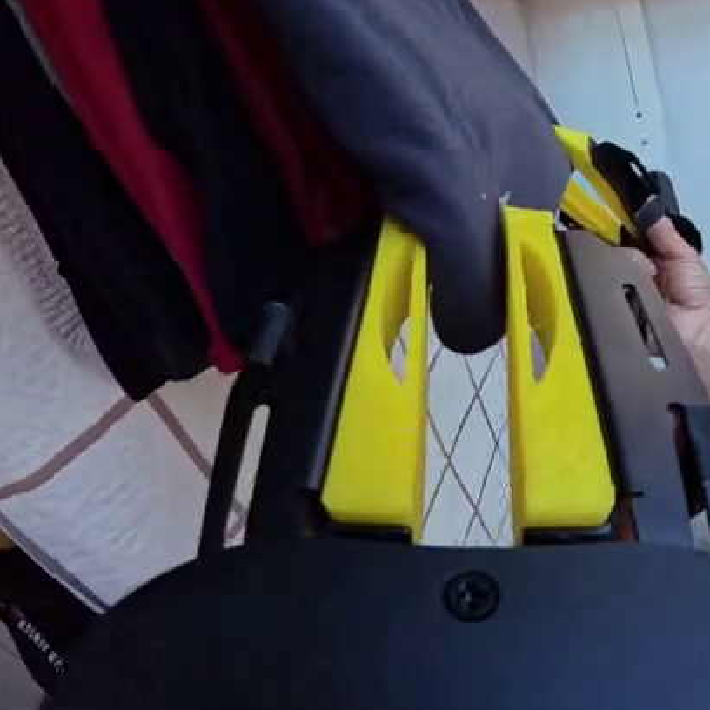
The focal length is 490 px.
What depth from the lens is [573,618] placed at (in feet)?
0.16

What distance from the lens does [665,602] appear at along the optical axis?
0.156 feet

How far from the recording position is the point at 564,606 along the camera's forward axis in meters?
0.05

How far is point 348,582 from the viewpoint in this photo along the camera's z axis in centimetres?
5.8

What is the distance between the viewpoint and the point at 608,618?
49 mm

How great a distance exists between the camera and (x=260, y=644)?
5.4 cm
